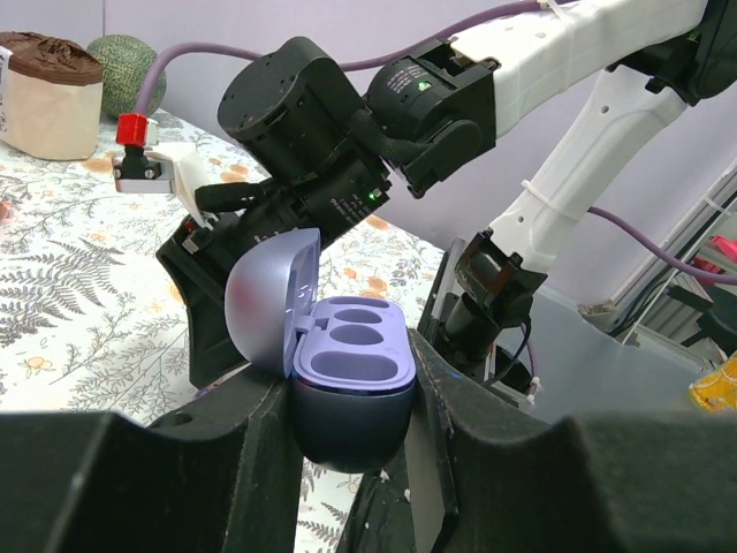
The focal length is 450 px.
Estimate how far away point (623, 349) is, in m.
0.72
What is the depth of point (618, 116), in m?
0.38
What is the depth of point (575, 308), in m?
0.77
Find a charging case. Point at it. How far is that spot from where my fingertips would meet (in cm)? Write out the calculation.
Where the fingertips would meet: pixel (355, 335), depth ≈ 14.9 cm
Charging case: pixel (341, 350), depth ≈ 10.0 cm
Ahead = object depth − fingertip depth = 10.0 − 14.9 = -4.9 cm
Right of the fingertips ≈ -0.3 cm
Down from the fingertips ≈ -0.3 cm
Distance = √(ahead² + right² + down²) = √((-4.9)² + (-0.3)² + (-0.3)²) = 4.9 cm
